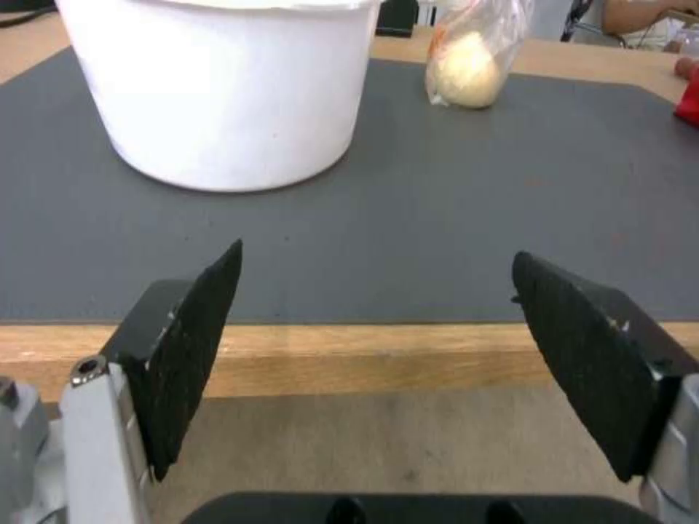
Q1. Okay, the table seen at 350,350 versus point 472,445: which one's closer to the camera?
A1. table seen at 350,350

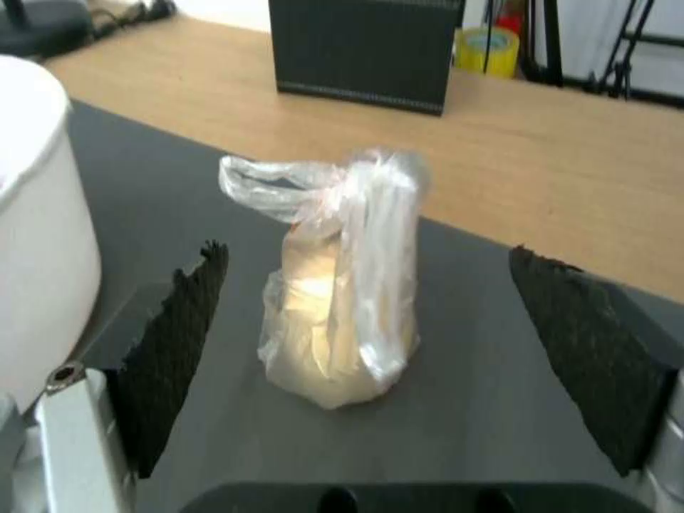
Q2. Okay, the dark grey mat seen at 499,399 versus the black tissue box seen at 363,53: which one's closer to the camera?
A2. dark grey mat

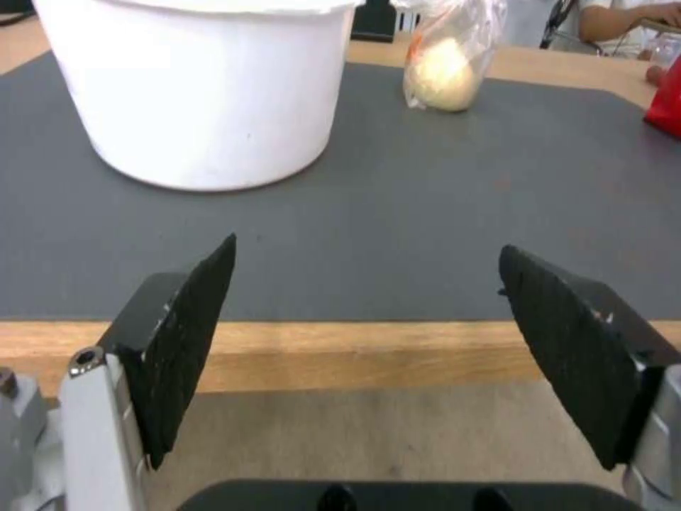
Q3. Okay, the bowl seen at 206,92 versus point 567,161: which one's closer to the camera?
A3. bowl seen at 206,92

